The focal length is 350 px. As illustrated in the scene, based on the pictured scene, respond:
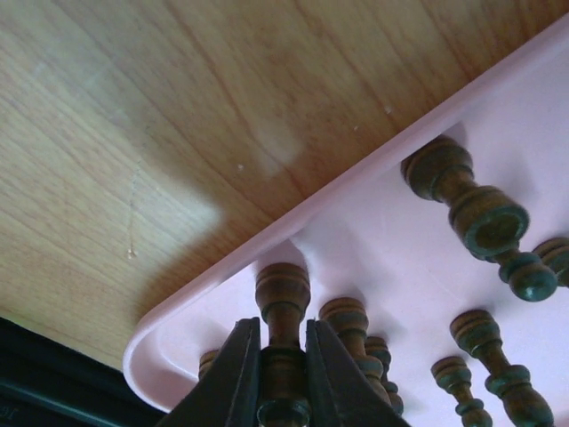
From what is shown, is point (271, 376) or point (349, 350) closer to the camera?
point (271, 376)

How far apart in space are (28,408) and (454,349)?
0.187 meters

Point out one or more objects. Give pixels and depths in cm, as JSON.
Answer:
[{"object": "pink tray", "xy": [293, 218], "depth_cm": 9.0}]

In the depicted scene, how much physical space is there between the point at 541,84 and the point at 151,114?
97mm

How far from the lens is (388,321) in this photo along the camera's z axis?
132 millimetres

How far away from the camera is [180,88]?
81 millimetres

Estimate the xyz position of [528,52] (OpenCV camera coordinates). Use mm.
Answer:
(52, -34, 73)

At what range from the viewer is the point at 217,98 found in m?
0.083

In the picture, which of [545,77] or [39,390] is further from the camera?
[39,390]

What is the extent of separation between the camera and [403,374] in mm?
154

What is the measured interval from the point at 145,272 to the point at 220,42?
0.073 metres

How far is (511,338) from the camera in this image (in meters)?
0.147

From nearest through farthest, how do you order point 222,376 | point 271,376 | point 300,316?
1. point 222,376
2. point 271,376
3. point 300,316

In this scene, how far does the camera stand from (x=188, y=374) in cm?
13.9

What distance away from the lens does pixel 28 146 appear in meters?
0.085

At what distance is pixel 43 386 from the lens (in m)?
0.150

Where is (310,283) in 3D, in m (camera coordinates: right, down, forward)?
(0.010, 0.023, 0.117)

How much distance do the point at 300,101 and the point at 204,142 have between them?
1.04 inches
